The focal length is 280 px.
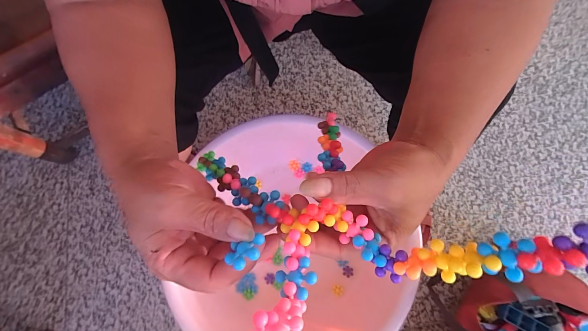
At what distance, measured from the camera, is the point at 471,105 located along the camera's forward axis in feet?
0.731

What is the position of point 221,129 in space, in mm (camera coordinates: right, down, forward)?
(-197, -97, 758)

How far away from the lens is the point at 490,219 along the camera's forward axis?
2.281 ft

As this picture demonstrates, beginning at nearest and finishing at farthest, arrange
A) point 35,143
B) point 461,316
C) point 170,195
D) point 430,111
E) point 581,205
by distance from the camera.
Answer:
point 170,195, point 430,111, point 461,316, point 35,143, point 581,205

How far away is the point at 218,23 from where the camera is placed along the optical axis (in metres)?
0.393

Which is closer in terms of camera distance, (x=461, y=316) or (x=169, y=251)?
(x=169, y=251)

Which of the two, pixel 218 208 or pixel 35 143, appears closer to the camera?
pixel 218 208

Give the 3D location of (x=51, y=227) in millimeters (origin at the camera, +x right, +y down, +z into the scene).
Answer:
(-614, 156, 703)

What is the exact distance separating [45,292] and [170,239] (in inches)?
29.85

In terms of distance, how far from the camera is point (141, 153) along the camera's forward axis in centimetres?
20.4

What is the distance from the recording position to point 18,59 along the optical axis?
1.581 feet

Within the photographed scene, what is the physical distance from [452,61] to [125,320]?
817 millimetres

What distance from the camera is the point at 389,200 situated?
18.5 cm

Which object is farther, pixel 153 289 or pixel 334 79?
pixel 334 79

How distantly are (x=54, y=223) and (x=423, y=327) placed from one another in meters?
0.936

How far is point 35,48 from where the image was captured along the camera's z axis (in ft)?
1.616

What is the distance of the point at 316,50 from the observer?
80.1cm

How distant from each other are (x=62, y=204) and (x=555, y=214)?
1254mm

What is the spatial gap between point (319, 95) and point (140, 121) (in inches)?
23.67

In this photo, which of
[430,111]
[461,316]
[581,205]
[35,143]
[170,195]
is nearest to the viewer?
[170,195]

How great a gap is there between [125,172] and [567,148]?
1005mm

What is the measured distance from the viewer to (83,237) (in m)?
0.695

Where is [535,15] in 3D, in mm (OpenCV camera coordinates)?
(206, -128, 237)
